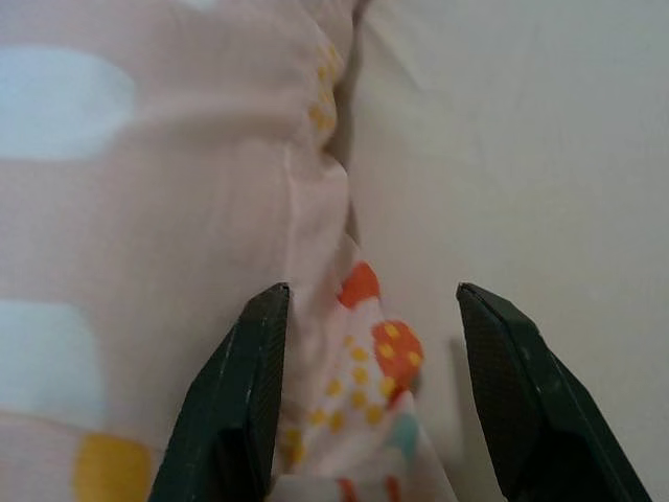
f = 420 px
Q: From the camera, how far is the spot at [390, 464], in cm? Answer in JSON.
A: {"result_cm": 11}
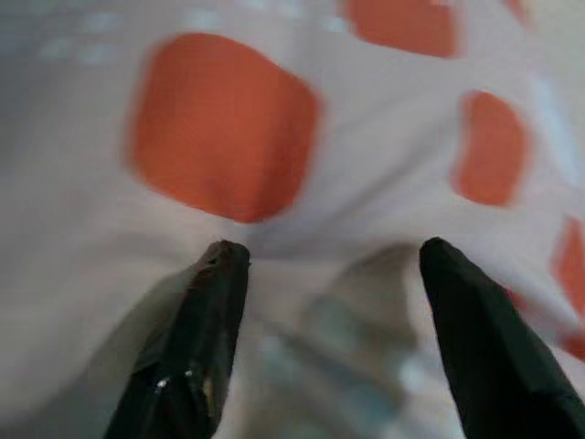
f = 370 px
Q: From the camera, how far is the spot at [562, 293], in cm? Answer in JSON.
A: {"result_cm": 11}
